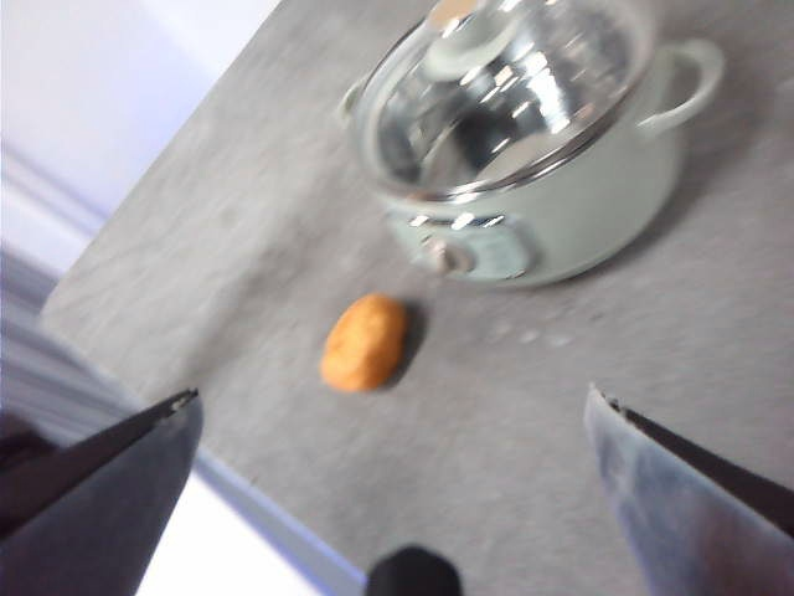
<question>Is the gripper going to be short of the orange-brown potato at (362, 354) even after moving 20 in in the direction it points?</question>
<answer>no</answer>
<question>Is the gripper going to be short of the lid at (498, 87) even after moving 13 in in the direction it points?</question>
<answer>yes</answer>
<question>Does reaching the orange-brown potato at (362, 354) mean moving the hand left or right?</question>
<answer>left</answer>
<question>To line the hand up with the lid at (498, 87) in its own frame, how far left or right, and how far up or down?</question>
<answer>right 3.3 in / up 2.5 in</answer>
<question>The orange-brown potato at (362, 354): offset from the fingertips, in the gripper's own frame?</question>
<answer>left 1.4 in / down 5.4 in / forward 11.4 in</answer>
